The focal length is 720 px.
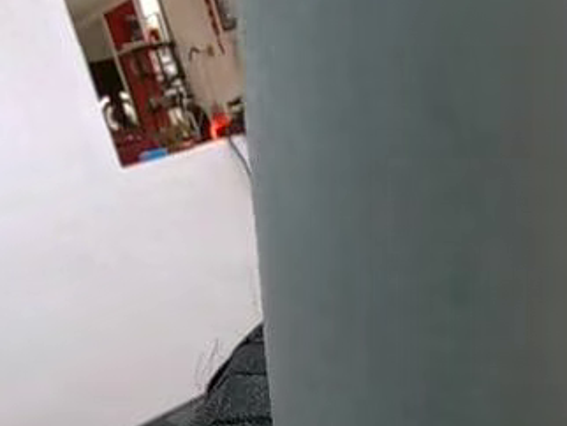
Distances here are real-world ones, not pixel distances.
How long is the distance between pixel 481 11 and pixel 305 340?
0.091 feet

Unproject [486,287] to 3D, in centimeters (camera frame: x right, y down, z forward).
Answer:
(1.5, 0.5, 5.0)

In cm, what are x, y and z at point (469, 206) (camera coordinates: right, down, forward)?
(1.3, 0.0, 5.0)

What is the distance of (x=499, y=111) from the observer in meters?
0.048

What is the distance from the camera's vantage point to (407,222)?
0.167ft

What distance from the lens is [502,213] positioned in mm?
49

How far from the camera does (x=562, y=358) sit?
0.164ft

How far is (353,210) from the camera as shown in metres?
0.053

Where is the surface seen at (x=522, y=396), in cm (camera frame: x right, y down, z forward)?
(1.8, 1.4, 5.0)

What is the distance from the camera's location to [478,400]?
0.165 feet

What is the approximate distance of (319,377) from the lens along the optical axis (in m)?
0.054

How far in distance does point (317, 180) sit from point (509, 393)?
0.070ft

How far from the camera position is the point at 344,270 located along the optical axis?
53 millimetres

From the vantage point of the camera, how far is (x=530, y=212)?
4.9 centimetres
